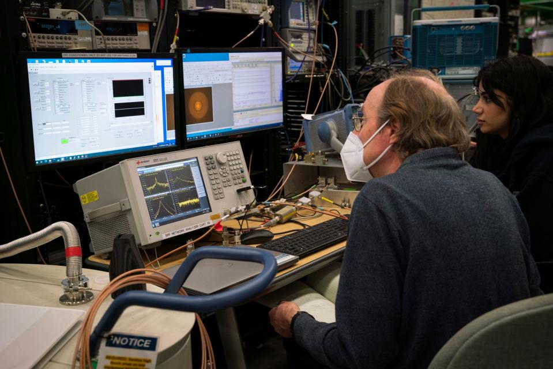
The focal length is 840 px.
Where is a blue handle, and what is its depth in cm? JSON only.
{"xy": [192, 301], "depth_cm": 151.9}
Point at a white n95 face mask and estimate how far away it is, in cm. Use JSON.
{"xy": [356, 157], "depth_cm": 213.1}
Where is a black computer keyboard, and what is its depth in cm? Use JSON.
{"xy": [310, 238], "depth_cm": 243.2}
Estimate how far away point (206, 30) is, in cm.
298.3
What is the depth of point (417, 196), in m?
1.785
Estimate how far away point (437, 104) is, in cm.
190.8
